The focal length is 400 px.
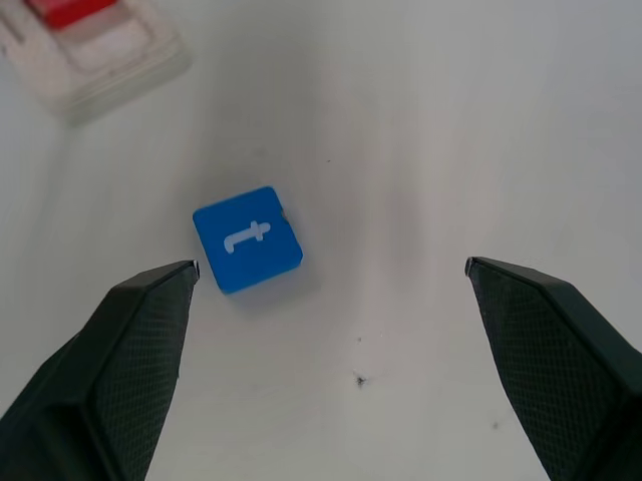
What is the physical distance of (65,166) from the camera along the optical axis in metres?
0.173

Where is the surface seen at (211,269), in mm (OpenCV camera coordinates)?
(-41, 11, 156)

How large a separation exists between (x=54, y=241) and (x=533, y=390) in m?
0.176

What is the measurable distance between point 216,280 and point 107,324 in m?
0.080

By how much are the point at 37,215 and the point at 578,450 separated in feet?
0.641

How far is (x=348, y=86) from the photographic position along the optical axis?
7.81 inches

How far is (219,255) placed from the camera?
14.6 centimetres

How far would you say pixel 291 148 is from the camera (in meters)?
0.183

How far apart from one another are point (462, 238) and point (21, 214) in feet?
0.619

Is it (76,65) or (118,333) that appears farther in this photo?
(76,65)

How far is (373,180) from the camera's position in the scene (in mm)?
182

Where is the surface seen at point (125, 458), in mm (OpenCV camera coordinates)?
(-31, 36, 64)

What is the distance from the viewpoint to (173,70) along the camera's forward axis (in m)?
0.186

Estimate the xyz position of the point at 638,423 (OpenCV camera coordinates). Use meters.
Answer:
(0.045, 0.026, 0.055)

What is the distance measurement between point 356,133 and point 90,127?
0.122 meters

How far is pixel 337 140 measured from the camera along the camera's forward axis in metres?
0.187

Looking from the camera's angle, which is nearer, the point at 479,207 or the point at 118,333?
the point at 118,333

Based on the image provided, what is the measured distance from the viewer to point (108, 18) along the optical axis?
181mm

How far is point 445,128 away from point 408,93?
2.7 cm

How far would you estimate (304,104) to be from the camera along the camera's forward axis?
7.51 inches
